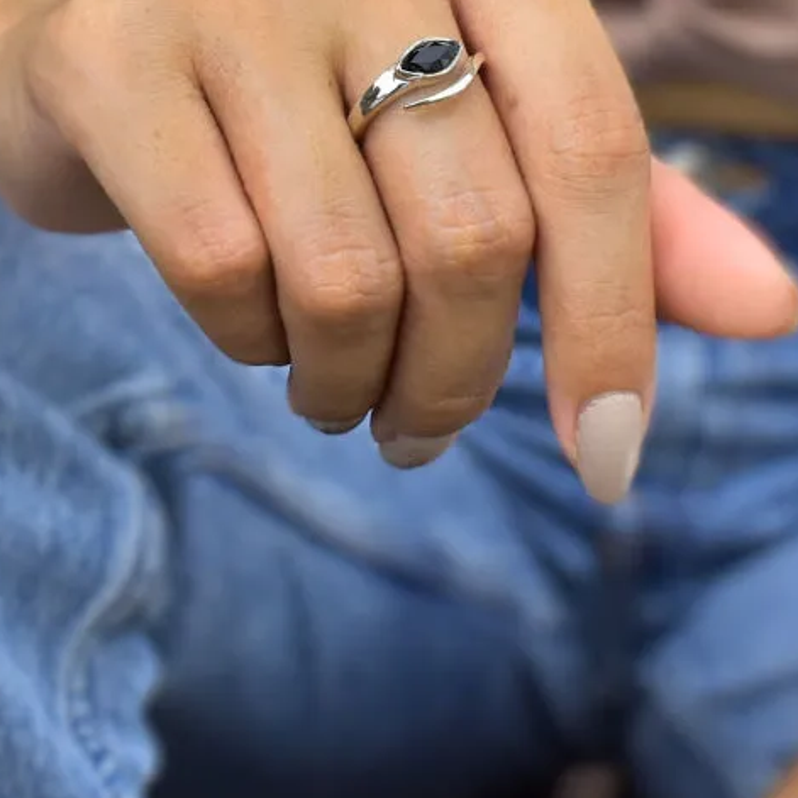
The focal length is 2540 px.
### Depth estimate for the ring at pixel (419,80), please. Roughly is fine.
342 mm.

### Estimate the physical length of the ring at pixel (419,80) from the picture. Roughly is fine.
20 mm.

